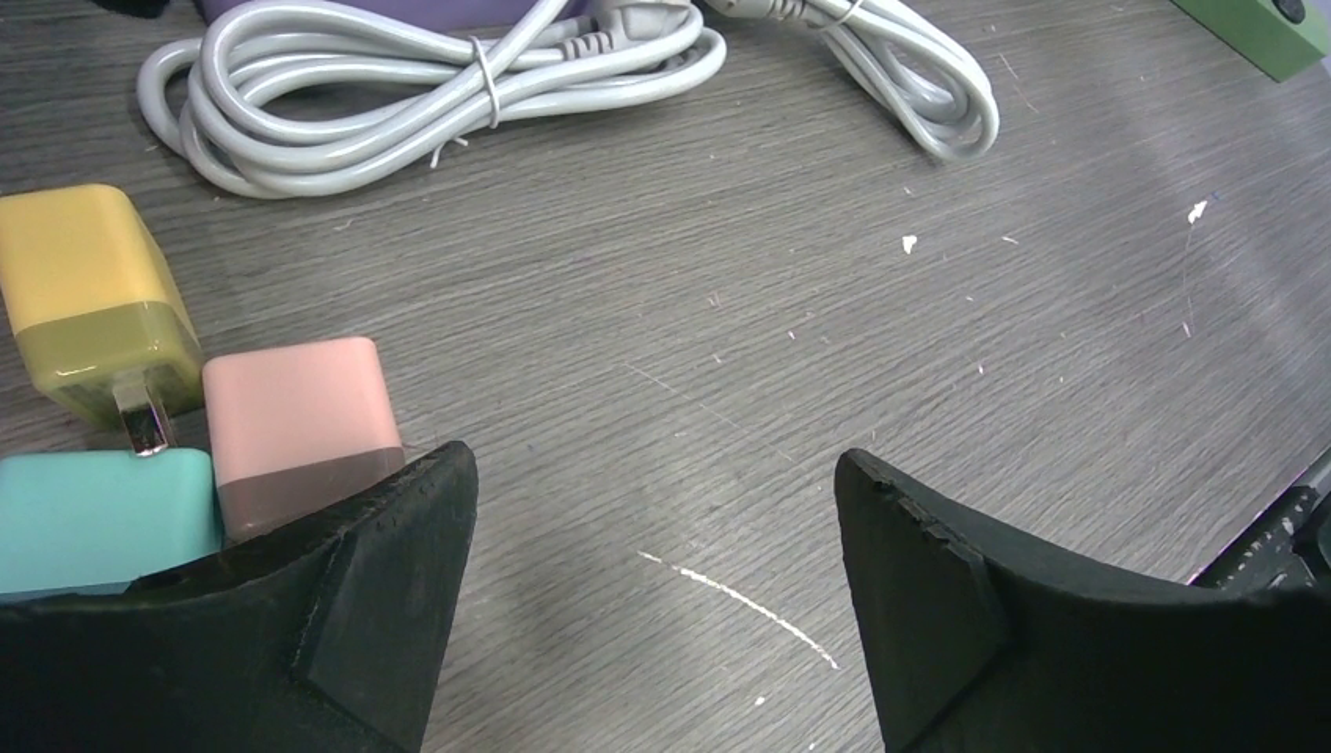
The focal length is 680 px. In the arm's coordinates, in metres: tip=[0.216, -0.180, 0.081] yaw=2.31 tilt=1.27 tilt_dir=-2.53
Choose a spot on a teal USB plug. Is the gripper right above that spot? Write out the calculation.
Teal USB plug: at (109, 513)
Spot straight below the gripper: (574, 514)
Gap right in the image ≈ -0.108 m
Gap up in the image ≈ -0.011 m
Image right, in the arm's axes = (cos(yaw), sin(yaw)) = (cos(2.31), sin(2.31)) = (-0.674, 0.739)
Image up, in the arm's axes = (-sin(yaw), cos(yaw)) = (-0.739, -0.674)
Move = gap right × image right + gap up × image up = -0.108 × (-0.674, 0.739) + (-0.011) × (-0.739, -0.674) = (0.081, -0.072) m
Target = tip + move = (0.216, -0.180) + (0.081, -0.072) = (0.297, -0.252) m
Distance to move = √(0.081² + (-0.072)²) = 0.108 m
Lined up (within 0.02 m)? 0.108 ≥ 0.02, so no
